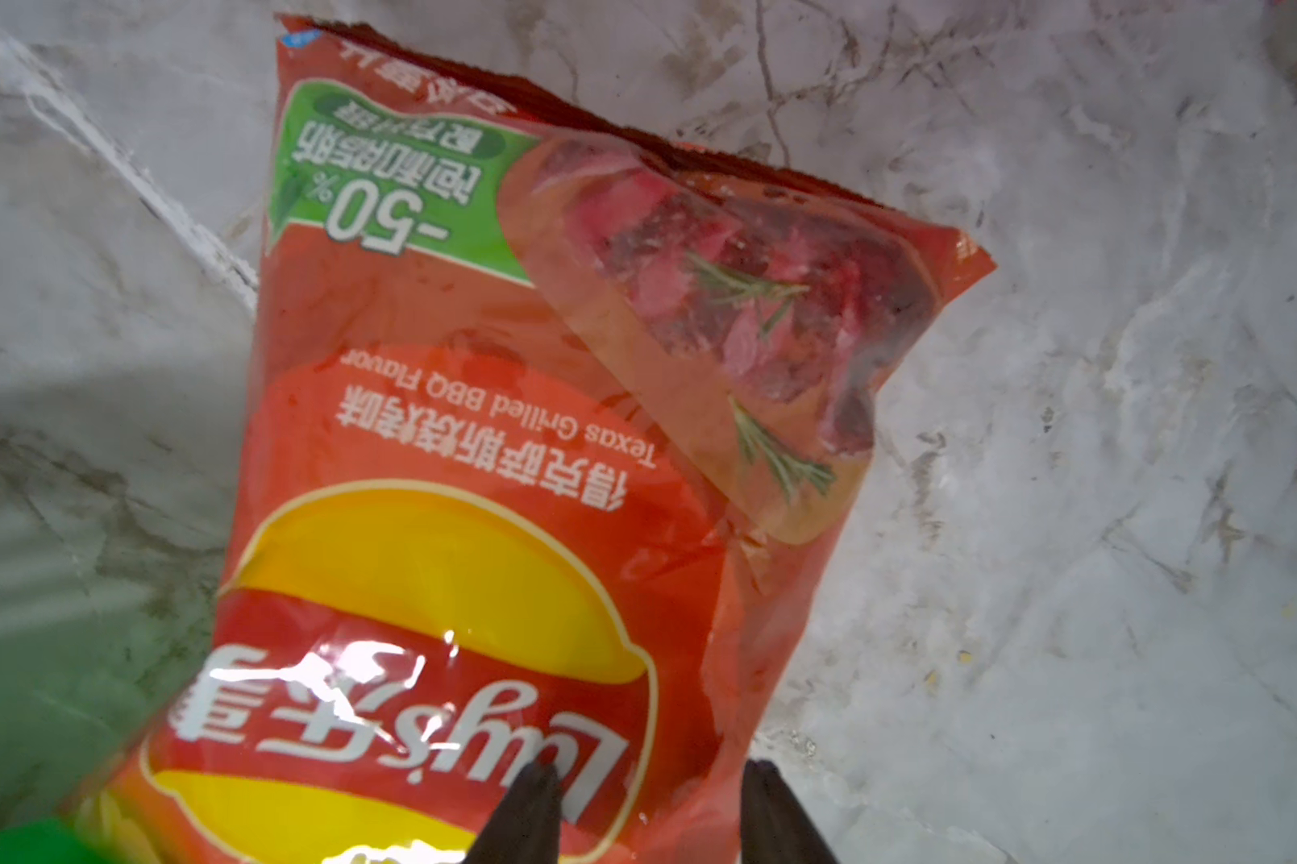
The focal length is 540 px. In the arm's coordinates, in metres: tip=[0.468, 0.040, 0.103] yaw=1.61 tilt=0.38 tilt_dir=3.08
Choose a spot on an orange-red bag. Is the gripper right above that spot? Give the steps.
Orange-red bag: at (589, 327)
Where the gripper would land: (654, 789)
Offset right in the picture ≈ -0.010 m
Offset up in the picture ≈ 0.073 m
Picture right, in the arm's axes = (cos(yaw), sin(yaw)) = (cos(1.61), sin(1.61)) = (-0.039, 0.999)
Picture up, in the arm's axes = (-sin(yaw), cos(yaw)) = (-0.999, -0.039)
Move = offset right × picture right + offset up × picture up = -0.010 × (-0.039, 0.999) + 0.073 × (-0.999, -0.039) = (-0.073, -0.013) m
Goal = tip + move = (0.468, 0.040) + (-0.073, -0.013) = (0.395, 0.027) m
Distance to move = √((-0.073)² + (-0.013)²) = 0.074 m
Lined up (within 0.02 m)? 0.074 ≥ 0.02, so no
